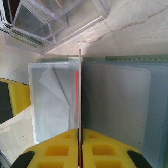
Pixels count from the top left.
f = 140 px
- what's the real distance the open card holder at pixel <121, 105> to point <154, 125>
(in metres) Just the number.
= 0.022
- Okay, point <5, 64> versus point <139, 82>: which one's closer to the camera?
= point <139, 82>
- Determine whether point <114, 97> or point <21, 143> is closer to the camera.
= point <114, 97>
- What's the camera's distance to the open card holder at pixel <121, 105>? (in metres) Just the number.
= 0.093
